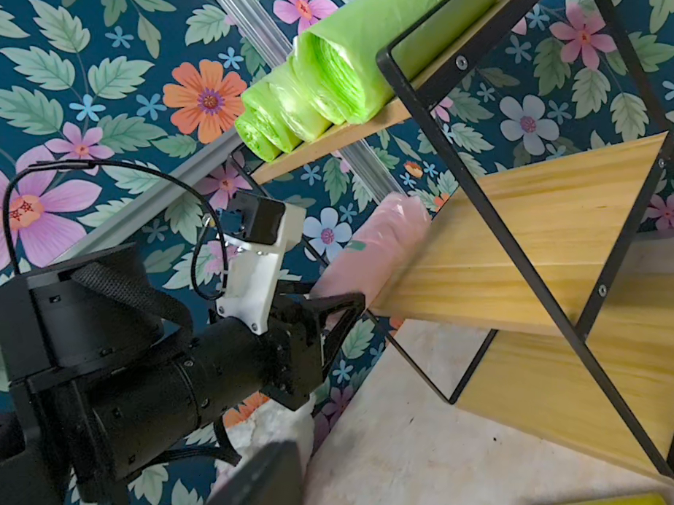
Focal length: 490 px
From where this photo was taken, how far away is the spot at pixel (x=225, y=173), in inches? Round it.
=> Its depth is about 31 in.
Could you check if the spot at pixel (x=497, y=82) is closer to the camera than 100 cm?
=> yes
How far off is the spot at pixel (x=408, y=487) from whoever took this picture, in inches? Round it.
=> The spot at pixel (x=408, y=487) sits about 23 in away.
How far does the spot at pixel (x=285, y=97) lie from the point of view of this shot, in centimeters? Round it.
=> It's about 36 cm away.
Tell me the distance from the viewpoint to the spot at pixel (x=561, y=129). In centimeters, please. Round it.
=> Depth: 57 cm.
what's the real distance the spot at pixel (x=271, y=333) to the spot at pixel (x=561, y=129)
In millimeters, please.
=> About 428 mm, straight-line.
